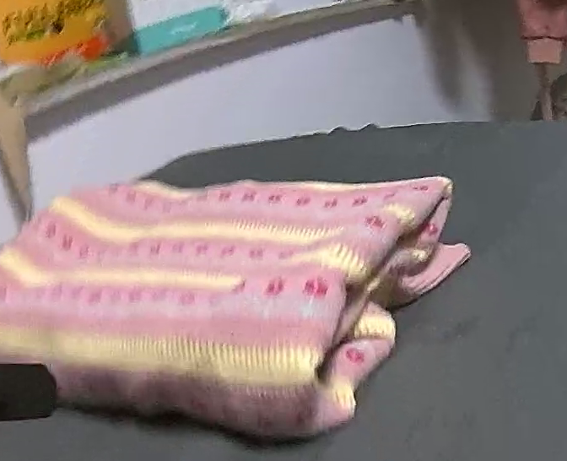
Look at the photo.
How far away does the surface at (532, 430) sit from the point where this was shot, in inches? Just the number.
7.3

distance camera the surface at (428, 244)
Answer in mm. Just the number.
293

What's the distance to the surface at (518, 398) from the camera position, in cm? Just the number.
20.3

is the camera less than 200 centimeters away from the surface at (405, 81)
Yes

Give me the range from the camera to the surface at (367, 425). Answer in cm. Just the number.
21.5

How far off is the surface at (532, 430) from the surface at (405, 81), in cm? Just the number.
120.8

